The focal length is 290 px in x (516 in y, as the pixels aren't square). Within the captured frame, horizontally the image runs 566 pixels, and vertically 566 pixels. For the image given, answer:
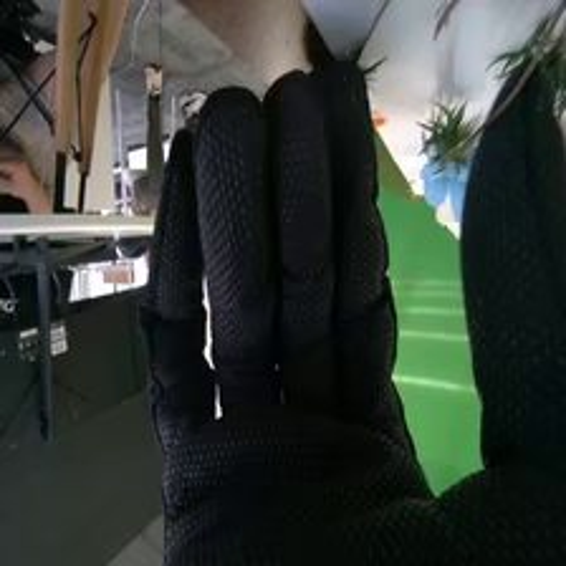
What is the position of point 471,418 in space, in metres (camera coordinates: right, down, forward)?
(0.764, 0.318, 1.164)

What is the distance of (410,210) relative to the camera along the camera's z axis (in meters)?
1.248

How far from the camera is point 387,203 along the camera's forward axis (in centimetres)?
129.5

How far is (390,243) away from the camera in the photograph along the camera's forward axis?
1292mm

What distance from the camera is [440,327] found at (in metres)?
1.202

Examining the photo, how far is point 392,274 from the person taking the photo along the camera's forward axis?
128.7 centimetres

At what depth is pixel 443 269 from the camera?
3.903ft

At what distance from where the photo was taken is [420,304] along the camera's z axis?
1.235m

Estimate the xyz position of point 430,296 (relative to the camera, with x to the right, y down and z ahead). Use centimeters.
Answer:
(62.2, 3.9, 121.6)

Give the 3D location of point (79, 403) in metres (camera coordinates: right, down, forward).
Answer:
(-0.457, 0.153, 0.627)

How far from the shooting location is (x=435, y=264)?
120.3 cm

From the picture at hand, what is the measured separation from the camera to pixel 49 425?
1.900 feet
